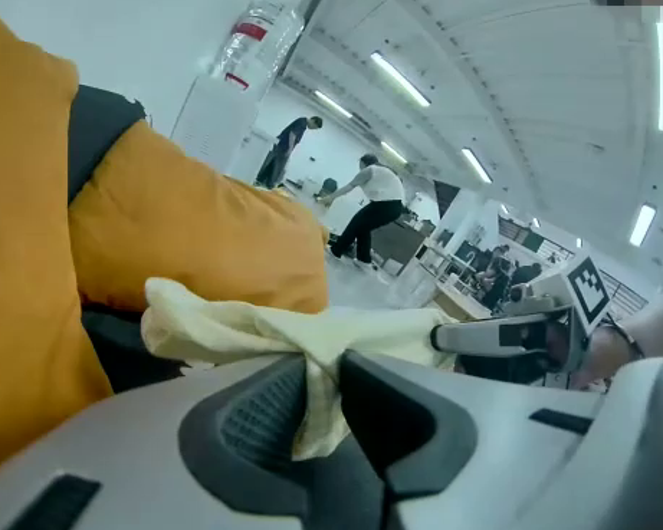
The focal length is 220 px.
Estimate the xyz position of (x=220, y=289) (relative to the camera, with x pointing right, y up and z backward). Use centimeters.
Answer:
(-16.3, -3.8, -29.8)

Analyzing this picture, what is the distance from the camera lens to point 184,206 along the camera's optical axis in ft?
0.917

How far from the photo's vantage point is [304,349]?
109 millimetres

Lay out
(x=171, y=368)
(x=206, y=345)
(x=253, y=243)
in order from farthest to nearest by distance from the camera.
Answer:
(x=253, y=243), (x=171, y=368), (x=206, y=345)

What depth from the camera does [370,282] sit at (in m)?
2.411

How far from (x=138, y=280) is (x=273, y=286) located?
207 mm

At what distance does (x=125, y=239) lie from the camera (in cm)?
21.0

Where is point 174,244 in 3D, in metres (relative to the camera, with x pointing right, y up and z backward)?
(-0.215, 0.025, -0.256)

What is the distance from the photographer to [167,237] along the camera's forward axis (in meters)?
0.250

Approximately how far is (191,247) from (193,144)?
712mm

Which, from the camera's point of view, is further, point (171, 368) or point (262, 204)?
point (262, 204)

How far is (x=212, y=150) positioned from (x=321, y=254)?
26.90 inches

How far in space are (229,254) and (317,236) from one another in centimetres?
23.8

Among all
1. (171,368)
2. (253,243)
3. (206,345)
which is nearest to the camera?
(206,345)

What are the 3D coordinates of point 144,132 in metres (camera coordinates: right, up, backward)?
(-0.313, 0.217, -0.250)

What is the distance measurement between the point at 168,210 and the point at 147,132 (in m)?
0.163

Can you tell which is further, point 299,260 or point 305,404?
point 299,260

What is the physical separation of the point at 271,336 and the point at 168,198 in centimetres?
29.1

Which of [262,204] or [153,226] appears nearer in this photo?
[153,226]

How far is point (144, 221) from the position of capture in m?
0.231

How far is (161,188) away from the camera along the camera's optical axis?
0.259m

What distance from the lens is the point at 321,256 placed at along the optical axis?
495mm

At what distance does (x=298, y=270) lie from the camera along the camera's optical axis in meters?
0.414
